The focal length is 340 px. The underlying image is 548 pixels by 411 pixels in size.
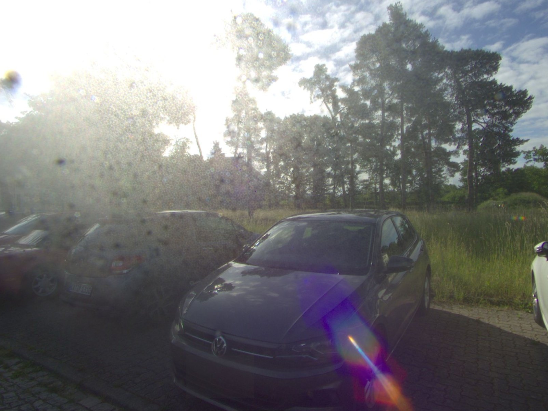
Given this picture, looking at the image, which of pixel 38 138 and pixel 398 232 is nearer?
pixel 398 232

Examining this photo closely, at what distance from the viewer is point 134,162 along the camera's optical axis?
18.9 metres

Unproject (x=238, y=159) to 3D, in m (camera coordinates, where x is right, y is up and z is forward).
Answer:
(-6.20, 7.87, 59.43)

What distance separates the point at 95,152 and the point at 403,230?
3357 centimetres

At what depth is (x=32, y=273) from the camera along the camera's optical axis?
5.43 meters

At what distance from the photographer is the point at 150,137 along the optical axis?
17.9 m

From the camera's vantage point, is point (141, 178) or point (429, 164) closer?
point (141, 178)

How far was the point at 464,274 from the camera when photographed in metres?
5.84

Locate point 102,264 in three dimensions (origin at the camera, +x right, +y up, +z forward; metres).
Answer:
(-2.10, -0.70, 4.07)

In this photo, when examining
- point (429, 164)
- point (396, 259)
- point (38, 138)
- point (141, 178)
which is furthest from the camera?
point (429, 164)

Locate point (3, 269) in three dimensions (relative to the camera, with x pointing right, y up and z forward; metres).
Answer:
(-4.23, -0.96, 5.17)

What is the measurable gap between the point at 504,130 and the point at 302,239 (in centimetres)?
4564

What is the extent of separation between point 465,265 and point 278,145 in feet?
177

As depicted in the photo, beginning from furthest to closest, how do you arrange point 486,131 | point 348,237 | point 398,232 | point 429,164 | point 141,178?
point 429,164
point 486,131
point 141,178
point 348,237
point 398,232

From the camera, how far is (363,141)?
56754mm

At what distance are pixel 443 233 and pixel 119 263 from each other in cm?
789

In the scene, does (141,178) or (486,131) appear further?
(486,131)

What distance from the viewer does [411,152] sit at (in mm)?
50780

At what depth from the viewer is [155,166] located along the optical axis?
18.0 m

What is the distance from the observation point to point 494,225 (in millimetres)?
8905

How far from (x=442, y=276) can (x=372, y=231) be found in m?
3.29

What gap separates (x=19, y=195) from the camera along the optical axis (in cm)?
6237

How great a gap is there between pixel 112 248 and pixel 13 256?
242cm
